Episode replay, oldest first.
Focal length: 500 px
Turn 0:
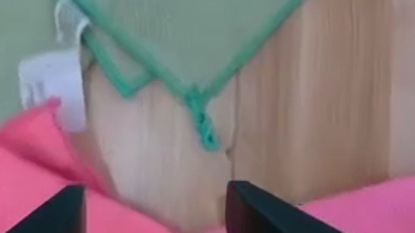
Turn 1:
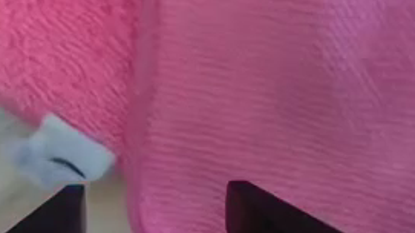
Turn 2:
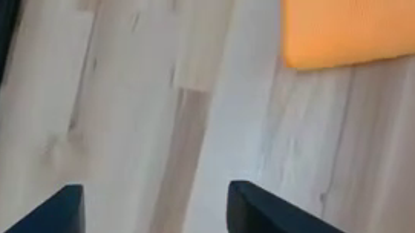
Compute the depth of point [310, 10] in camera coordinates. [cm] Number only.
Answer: 39.3
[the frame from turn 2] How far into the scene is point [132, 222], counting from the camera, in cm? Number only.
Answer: 41.7
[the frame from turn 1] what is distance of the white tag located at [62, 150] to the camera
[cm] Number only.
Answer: 12.3
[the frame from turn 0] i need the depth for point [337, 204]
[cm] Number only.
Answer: 25.6
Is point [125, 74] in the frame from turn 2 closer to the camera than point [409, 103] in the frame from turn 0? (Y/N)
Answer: N.
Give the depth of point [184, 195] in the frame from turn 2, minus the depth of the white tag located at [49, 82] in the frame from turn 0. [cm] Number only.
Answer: 13.5
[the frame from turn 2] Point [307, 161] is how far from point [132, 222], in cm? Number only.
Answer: 15.0
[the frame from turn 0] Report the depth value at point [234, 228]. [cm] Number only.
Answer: 10.3
